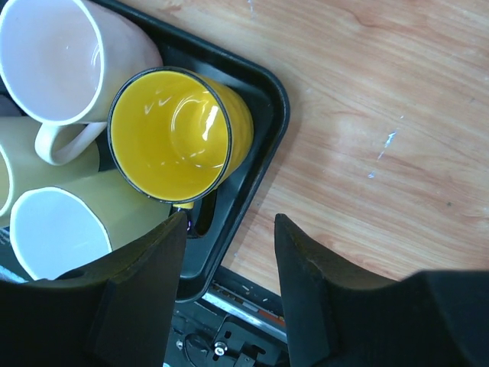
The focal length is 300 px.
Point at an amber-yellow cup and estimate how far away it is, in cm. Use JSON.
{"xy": [180, 126], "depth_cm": 26.5}
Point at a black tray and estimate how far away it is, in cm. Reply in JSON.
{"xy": [184, 50], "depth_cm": 25.9}
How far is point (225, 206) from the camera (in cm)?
28.5
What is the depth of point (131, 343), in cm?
7.8
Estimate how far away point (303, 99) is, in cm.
24.7
